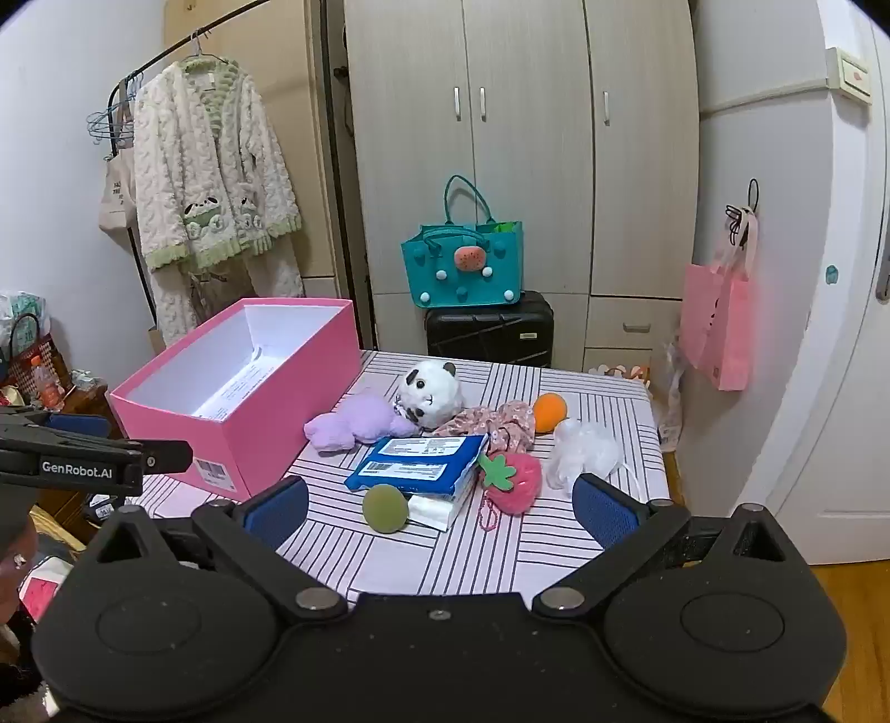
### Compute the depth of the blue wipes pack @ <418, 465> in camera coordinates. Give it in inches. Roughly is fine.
I'd estimate 15 in.

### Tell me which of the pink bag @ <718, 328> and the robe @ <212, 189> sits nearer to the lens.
Going with the pink bag.

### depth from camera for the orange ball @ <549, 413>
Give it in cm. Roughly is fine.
45 cm from the camera.

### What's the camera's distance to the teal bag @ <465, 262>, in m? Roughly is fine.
The teal bag @ <465, 262> sits about 1.01 m away.

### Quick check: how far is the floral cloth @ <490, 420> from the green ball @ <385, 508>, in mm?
That's roughly 149 mm.

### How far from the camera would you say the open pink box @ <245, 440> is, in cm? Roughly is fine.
The open pink box @ <245, 440> sits about 36 cm away.

